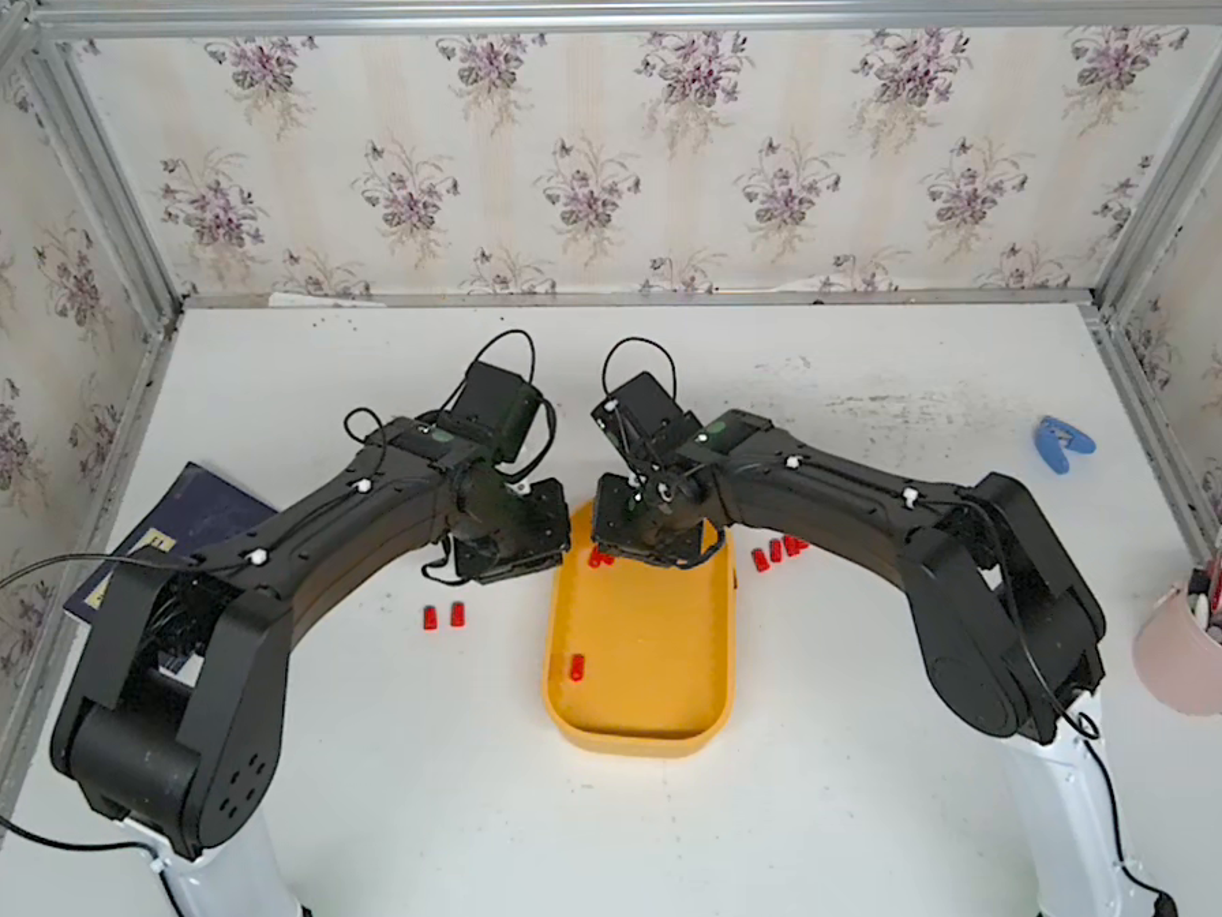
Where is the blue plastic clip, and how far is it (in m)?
(1053, 438), 1.084 m
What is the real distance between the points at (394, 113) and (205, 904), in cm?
78.8
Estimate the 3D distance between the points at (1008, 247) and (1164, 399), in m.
0.256
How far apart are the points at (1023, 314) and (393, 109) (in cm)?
79.9
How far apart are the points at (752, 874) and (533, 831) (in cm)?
18.4
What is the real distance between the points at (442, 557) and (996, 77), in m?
0.773
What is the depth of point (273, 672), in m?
0.486
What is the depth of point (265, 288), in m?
1.248
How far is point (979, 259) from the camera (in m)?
1.235
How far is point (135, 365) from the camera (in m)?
1.212
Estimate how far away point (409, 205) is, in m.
1.170
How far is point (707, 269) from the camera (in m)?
1.252
